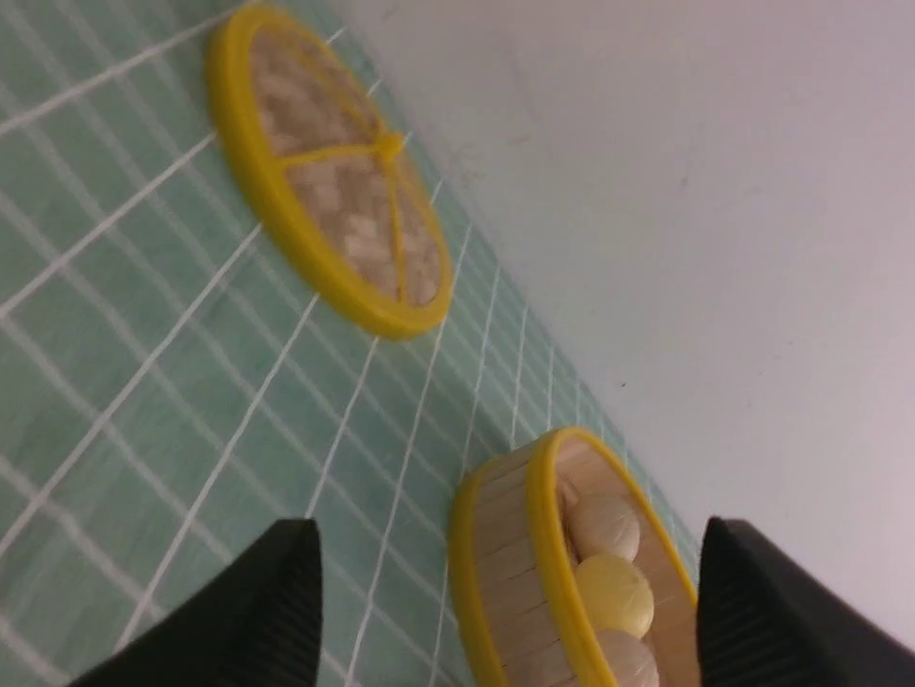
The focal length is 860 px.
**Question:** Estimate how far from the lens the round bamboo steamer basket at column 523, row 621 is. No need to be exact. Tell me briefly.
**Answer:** 447 mm from the camera.

